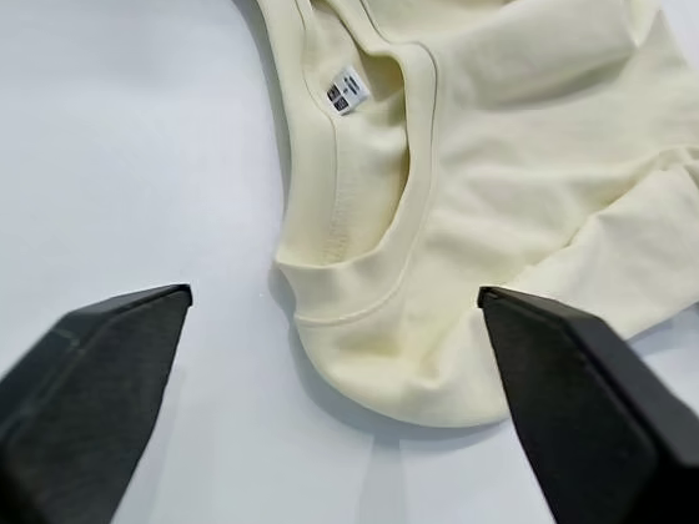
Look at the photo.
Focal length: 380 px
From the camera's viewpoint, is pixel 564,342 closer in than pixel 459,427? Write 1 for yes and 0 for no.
1
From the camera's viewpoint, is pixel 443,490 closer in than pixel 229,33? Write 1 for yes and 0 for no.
1
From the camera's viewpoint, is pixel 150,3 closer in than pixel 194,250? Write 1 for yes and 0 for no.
0
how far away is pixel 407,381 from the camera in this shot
12.4 cm
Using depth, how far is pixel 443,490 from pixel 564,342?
8.7 cm
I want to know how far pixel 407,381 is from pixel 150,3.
16.9 cm
